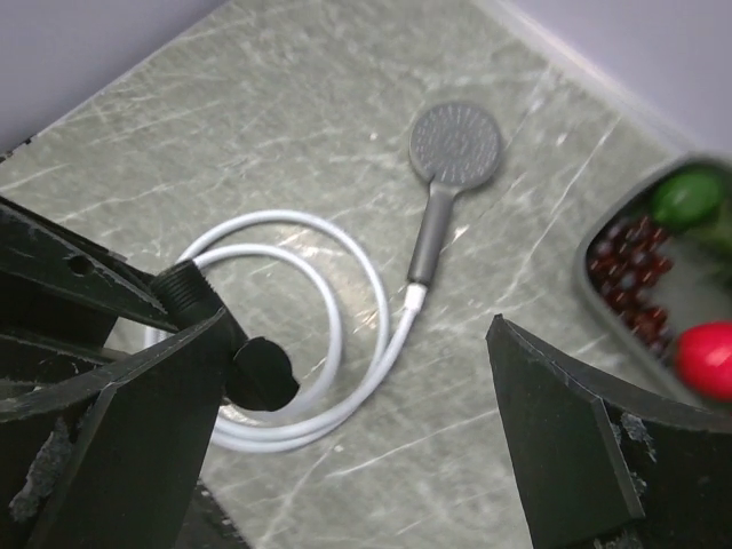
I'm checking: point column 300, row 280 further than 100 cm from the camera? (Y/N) N.
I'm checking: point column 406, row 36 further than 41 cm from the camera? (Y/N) Y.
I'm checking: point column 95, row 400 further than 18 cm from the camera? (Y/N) N.
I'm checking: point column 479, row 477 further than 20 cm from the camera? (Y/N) Y.
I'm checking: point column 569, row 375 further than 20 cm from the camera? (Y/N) N.
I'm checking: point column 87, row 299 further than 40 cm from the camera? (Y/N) N.
